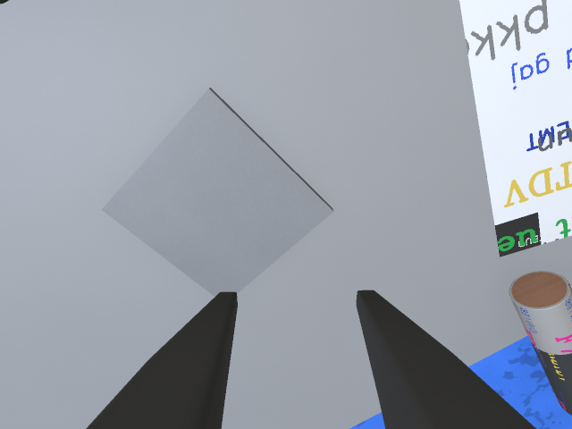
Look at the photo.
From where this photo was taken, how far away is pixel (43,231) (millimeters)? 128
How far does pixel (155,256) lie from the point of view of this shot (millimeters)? 133
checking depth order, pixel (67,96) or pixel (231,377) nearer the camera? pixel (67,96)
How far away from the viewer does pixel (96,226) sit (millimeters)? 128
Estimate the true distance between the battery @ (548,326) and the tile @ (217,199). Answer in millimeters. 120
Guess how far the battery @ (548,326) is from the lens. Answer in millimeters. 124
